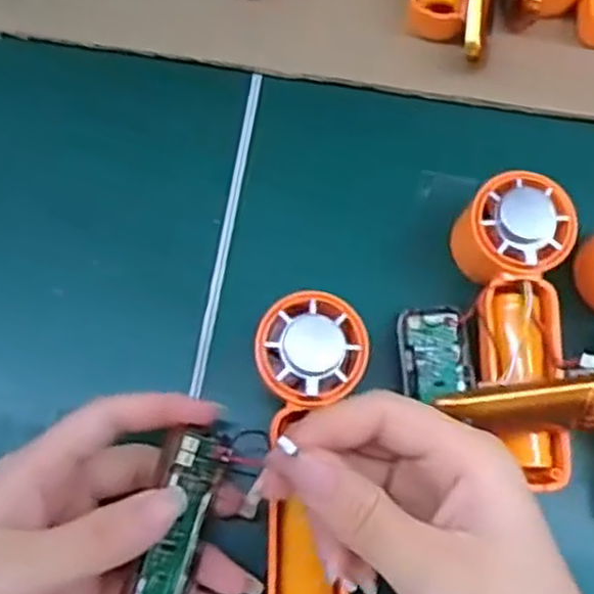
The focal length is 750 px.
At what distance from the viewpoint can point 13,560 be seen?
251 mm

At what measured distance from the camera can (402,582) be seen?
239mm

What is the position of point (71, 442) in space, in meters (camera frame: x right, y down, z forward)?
(-0.082, 0.051, 0.277)

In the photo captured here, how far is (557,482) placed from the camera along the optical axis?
31.0 centimetres

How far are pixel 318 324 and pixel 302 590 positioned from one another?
0.331ft

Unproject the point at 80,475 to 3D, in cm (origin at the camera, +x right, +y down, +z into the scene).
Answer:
(-8.1, 6.6, 28.8)

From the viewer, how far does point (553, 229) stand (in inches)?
12.42

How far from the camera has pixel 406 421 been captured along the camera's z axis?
10.07 inches

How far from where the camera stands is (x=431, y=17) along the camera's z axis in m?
0.361

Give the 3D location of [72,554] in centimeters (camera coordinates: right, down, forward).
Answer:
(-7.4, 8.4, 25.7)

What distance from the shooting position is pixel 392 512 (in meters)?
0.246

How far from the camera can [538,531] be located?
24.6 cm

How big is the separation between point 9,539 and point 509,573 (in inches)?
6.28

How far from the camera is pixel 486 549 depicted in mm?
239
